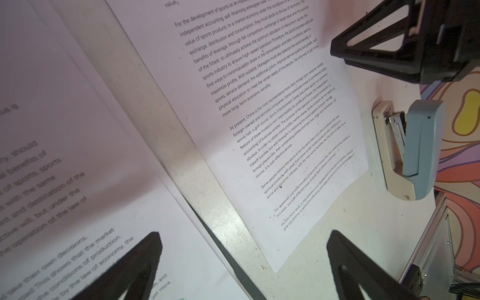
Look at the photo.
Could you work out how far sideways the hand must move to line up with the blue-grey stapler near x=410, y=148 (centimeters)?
24.2 cm right
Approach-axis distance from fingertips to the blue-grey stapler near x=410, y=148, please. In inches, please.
5.8 in
